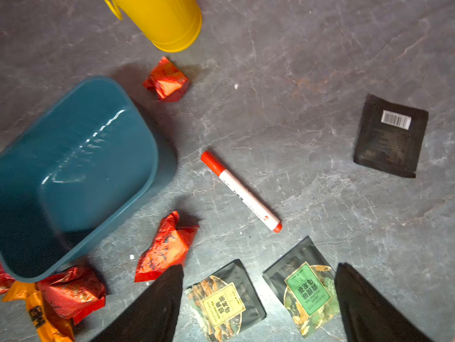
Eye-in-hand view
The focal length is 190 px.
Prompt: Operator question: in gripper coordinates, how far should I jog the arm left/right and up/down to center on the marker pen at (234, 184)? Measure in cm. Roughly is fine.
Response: left 3 and down 5

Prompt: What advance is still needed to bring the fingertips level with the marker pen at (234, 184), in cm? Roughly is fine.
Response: 16

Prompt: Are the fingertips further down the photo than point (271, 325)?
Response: no

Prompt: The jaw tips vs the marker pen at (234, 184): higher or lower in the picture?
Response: lower

